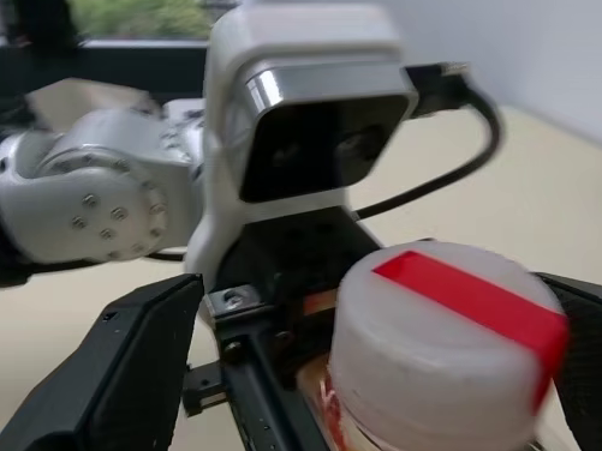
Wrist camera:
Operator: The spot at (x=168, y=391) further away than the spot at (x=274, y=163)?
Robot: no
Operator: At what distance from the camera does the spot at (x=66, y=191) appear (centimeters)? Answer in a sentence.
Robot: The spot at (x=66, y=191) lies at roughly 18.9 cm from the camera.
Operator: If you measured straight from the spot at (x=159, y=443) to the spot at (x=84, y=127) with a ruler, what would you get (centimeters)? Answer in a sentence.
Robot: As the crow flies, the spot at (x=159, y=443) to the spot at (x=84, y=127) is 16.1 cm.
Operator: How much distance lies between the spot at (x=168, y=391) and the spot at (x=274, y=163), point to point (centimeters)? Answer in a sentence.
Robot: The estimated distance from the spot at (x=274, y=163) to the spot at (x=168, y=391) is 6.8 cm.
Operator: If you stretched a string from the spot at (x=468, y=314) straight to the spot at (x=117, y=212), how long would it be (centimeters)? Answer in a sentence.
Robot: Between the spot at (x=468, y=314) and the spot at (x=117, y=212), the distance is 15.9 cm.
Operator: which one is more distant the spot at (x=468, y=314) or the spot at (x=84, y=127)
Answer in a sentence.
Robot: Of the spot at (x=468, y=314) and the spot at (x=84, y=127), the more distant from the viewpoint is the spot at (x=84, y=127).
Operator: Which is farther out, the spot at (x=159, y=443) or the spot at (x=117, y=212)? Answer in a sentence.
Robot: Between the spot at (x=117, y=212) and the spot at (x=159, y=443), the one that lies farther from the camera is the spot at (x=117, y=212).
